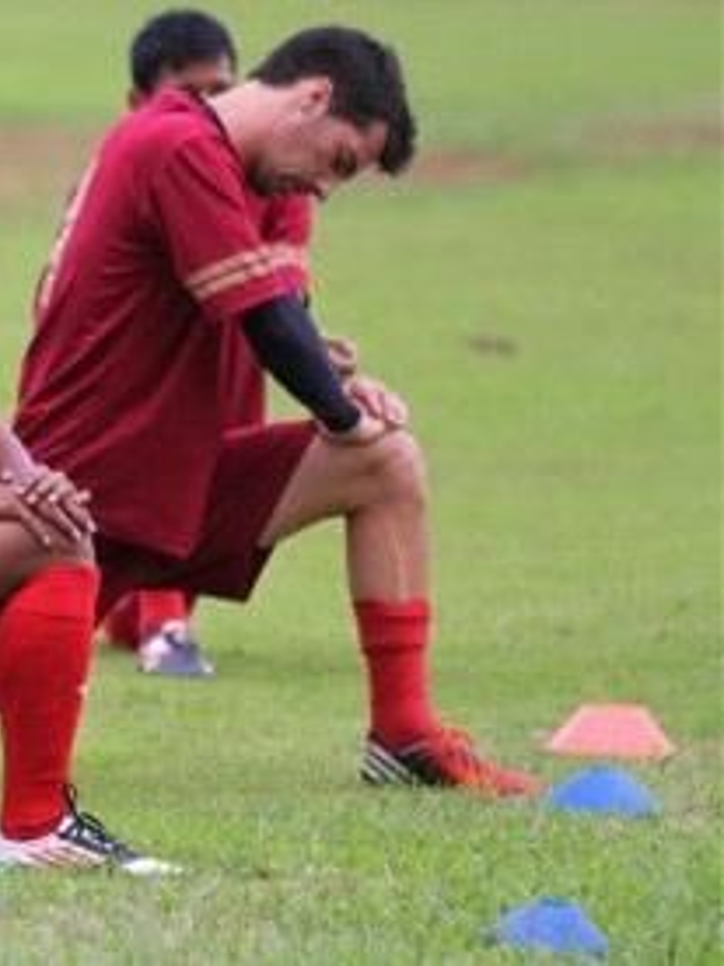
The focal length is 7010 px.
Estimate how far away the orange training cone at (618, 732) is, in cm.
2040.6
